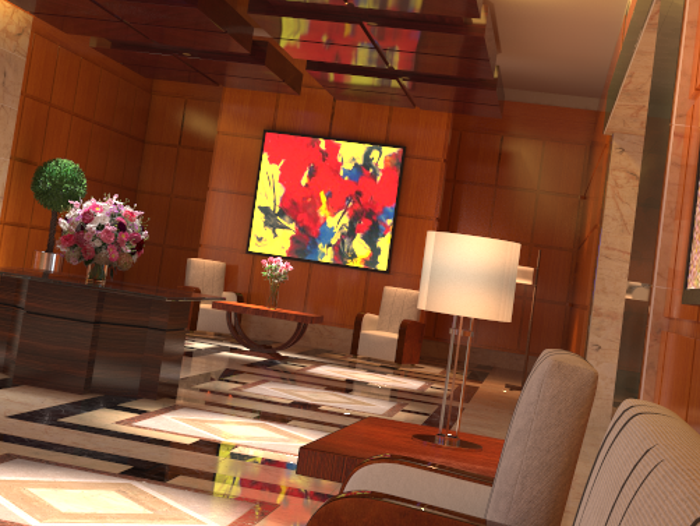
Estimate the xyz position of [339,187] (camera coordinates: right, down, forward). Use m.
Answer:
(-0.14, -1.03, 16.86)

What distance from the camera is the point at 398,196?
54.9ft

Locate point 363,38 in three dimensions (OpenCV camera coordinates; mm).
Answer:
(127, -2122, 11579)

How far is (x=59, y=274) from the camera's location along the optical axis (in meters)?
9.49

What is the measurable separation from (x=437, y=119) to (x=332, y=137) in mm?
1452

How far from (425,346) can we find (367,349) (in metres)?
3.21

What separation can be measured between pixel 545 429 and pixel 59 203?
1269cm

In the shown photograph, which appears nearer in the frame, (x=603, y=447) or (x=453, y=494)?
(x=603, y=447)

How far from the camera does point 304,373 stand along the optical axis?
41.8 feet

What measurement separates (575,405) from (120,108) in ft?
53.1

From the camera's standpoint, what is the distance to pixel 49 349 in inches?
332

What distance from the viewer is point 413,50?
39.0 ft

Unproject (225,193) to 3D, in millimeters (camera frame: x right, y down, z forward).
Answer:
(-1742, -973, 17165)

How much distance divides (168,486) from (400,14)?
610 centimetres

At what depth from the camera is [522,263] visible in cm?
1870

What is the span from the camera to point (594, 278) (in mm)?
11933

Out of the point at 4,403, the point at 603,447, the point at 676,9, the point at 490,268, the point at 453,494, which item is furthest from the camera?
the point at 4,403

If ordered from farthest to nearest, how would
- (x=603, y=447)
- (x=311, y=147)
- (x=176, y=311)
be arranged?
(x=311, y=147) → (x=176, y=311) → (x=603, y=447)

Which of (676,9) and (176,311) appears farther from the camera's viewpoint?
(176,311)

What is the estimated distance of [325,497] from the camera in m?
6.07

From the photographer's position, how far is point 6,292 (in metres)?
8.93

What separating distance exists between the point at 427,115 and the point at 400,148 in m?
0.58

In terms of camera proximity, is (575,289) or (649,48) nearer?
(649,48)
